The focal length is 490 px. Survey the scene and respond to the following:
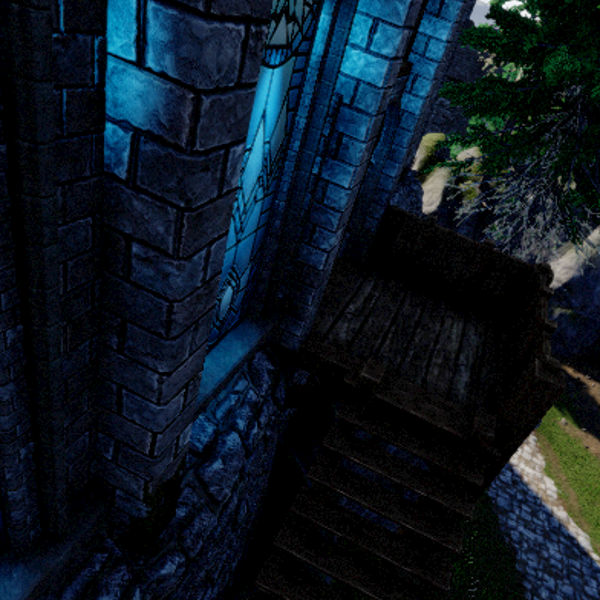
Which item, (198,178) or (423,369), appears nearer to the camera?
(198,178)

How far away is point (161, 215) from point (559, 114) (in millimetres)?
9436

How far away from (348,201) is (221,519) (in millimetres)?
3486

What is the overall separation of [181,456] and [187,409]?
531 millimetres

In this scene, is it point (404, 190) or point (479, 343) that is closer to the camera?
point (479, 343)

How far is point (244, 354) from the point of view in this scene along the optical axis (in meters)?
4.98

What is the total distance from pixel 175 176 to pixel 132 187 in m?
0.24

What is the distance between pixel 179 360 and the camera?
8.95 feet

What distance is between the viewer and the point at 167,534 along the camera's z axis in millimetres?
4093

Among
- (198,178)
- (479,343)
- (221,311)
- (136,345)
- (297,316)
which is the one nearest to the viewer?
(198,178)

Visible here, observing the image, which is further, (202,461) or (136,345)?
(202,461)

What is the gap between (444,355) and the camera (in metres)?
6.94

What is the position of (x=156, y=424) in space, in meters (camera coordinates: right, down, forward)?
(-0.83, 0.74, 2.90)

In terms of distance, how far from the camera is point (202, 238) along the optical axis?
236 centimetres

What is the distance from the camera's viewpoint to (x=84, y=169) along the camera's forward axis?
212 cm

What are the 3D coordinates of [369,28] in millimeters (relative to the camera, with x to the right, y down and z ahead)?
(608, -2303, 4301)

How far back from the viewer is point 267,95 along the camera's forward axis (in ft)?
11.7

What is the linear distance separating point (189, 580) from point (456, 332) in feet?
16.8

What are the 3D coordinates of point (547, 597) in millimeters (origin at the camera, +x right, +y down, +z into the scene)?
(6929, 8353, 12812)

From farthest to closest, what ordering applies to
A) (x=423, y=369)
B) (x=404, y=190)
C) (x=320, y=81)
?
(x=404, y=190) > (x=423, y=369) > (x=320, y=81)

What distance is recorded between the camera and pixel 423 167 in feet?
48.5

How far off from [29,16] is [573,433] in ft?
72.8

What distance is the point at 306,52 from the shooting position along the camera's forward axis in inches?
153
